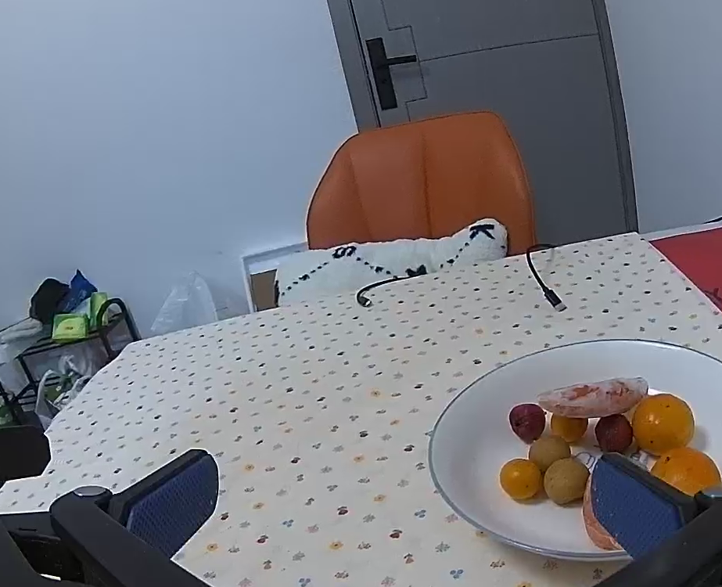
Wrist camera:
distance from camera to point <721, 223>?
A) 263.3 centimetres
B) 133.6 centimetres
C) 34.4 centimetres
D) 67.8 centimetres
D)
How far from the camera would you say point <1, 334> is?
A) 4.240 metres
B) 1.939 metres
B)
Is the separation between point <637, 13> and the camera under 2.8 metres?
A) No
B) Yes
B)
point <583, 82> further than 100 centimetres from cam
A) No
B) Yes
B)
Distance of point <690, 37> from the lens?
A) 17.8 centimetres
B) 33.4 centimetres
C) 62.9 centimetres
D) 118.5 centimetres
D)
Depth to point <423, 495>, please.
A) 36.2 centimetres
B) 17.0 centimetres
A)
